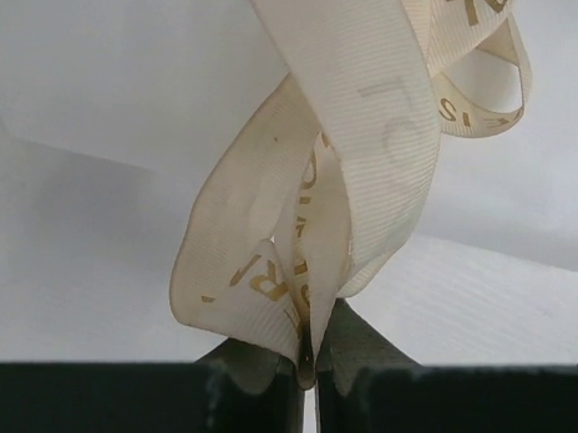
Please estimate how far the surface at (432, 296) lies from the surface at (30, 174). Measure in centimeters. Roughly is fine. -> 19 cm
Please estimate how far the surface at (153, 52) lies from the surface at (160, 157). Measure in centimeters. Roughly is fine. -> 4 cm
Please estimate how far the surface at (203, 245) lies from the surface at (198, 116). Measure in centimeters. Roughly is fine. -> 10 cm
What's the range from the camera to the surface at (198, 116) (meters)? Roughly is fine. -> 0.20 m
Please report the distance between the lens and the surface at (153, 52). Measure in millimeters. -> 193 mm
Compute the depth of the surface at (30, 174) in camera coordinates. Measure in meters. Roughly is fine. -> 0.20 m
